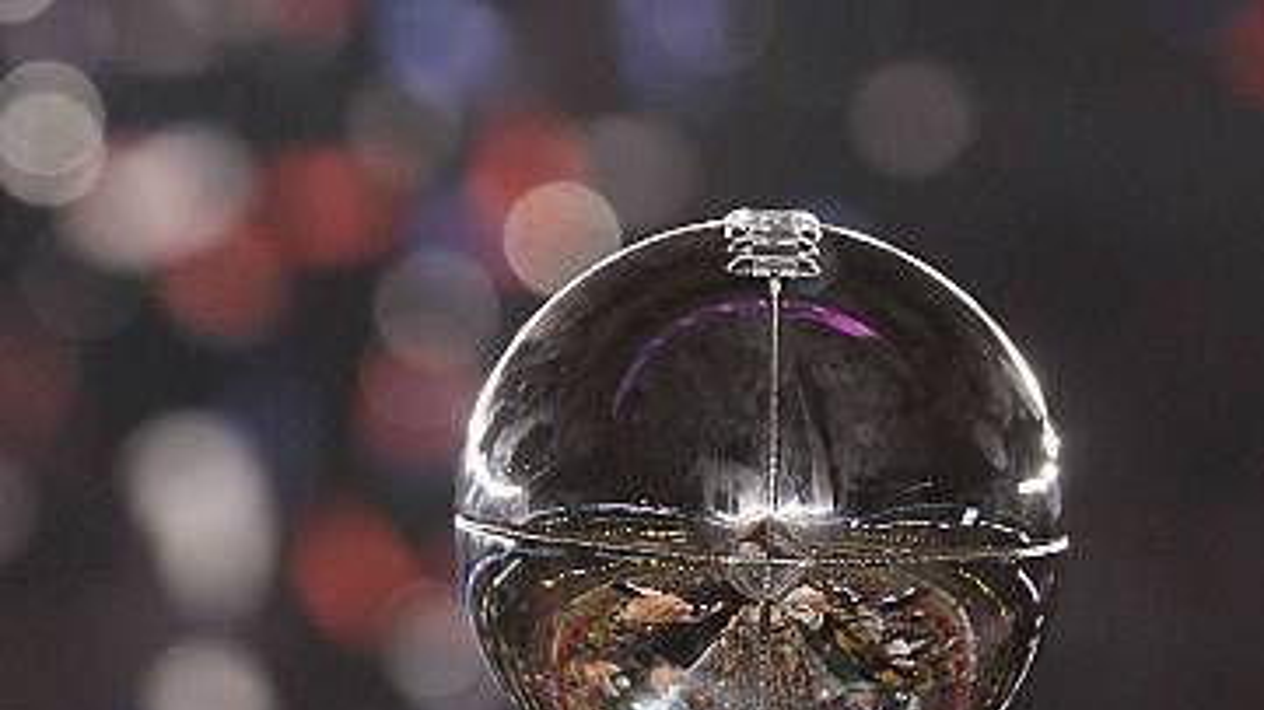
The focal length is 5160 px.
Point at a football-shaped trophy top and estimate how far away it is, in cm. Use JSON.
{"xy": [765, 505], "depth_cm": 154.5}
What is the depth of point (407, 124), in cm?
238.8
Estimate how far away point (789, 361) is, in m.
1.561
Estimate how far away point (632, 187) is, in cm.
236.7
